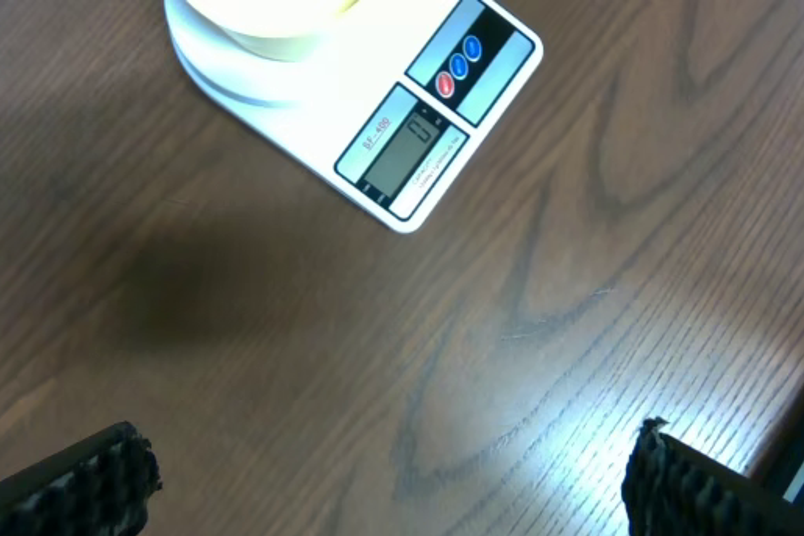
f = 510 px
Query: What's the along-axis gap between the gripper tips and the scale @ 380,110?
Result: 248 mm
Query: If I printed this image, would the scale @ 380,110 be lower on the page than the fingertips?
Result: no
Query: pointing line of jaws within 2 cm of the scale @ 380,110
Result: no
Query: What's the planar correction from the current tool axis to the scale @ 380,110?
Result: left by 8 mm; up by 30 mm
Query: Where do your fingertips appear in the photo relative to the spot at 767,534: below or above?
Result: above
